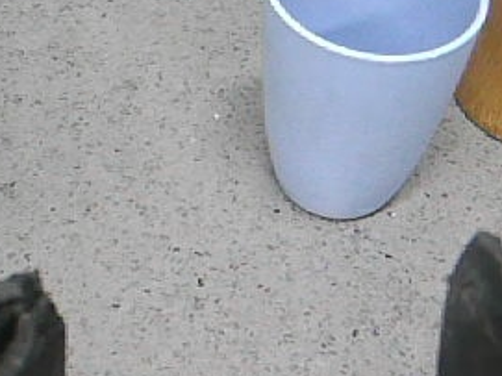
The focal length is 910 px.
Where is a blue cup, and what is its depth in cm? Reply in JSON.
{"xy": [375, 2], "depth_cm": 36.1}
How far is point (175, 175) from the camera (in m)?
0.388
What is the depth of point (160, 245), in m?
0.363
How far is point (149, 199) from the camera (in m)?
0.379
